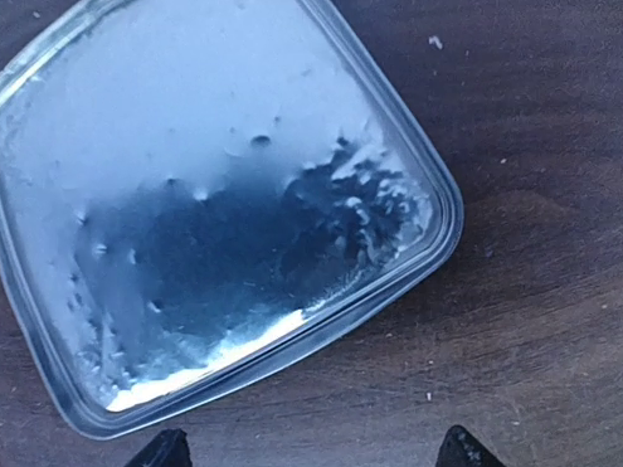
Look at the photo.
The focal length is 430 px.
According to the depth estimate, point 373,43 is 16 centimetres from the camera.
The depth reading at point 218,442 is 15 centimetres.
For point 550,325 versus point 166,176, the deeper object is point 166,176.
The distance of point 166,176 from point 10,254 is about 10 centimetres.
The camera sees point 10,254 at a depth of 17 centimetres.
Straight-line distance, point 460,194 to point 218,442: 13 centimetres.
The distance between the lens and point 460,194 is 14 centimetres.
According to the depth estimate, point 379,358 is 15 centimetres from the camera.
